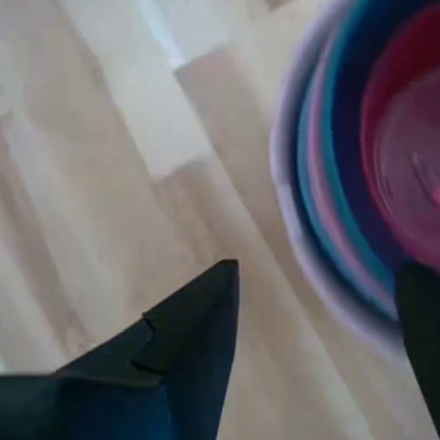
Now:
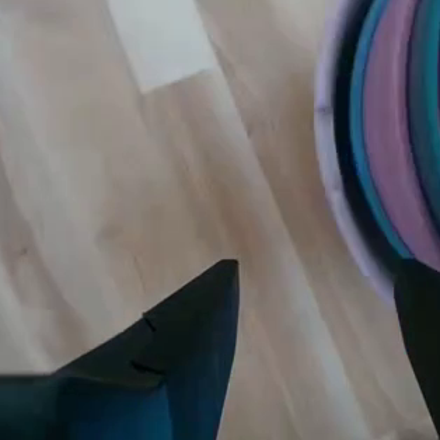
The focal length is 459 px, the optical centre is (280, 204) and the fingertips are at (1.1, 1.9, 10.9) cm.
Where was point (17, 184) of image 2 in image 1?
[62, 272]
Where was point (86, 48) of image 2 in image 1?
[108, 152]
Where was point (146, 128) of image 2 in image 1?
[161, 211]
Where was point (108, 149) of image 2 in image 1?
[134, 236]
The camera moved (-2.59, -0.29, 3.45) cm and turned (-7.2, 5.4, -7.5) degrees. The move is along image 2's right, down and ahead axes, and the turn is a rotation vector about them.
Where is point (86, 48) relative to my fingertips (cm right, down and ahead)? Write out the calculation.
Same point in image 1: (108, 152)
Lens distortion: small
Without the rotation = (108, 152) rotated by (7.2, -5.4, 7.5) degrees = (64, 62)
Parallax in x = 64 - 86 = -22 px
Pixels from centre = 64 - 280 = -216 px
Depth = (focal length * move right - pixels from centre * move ahead) / parallax = (459 * (-2.59) - (-216) * 3.45) / (-22) = (-1188.81 - (-745.2)) / (-22) = -443.61 / (-22) = 20.2 cm
Right of the camera = (x - centre x) * depth / focal length = (86 - 280) * 20.2 / 459 = -8.5 cm
Down from the camera = (y - centre y) * depth / focal length = (48 - 204) * 20.2 / 459 = -6.9 cm
From the fingertips = (right, down, depth) - fingertips = (-8.5, -6.9, 20.2) - (1.1, 1.9, 10.9) = (-9.6, -8.8, 9.3) cm
Between the fingers? no
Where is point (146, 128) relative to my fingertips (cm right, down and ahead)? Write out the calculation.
Same point in image 1: (161, 211)
Lens distortion: small
Without the rotation = (161, 211) rotated by (7.2, -5.4, 7.5) degrees = (116, 133)
Parallax in x = 116 - 146 = -30 px
Pixels from centre = 116 - 280 = -164 px
Depth = (focal length * move right - pixels from centre * move ahead) / parallax = (459 * (-2.59) - (-164) * 3.45) / (-30) = (-1188.81 - (-565.8)) / (-30) = -623.01 / (-30) = 20.8 cm
Right of the camera = (x - centre x) * depth / focal length = (146 - 280) * 20.8 / 459 = -6.1 cm
Down from the camera = (y - centre y) * depth / focal length = (128 - 204) * 20.8 / 459 = -3.4 cm
From the fingertips = (right, down, depth) - fingertips = (-6.1, -3.4, 20.8) - (1.1, 1.9, 10.9) = (-7.2, -5.3, 9.9) cm
Between the fingers? no
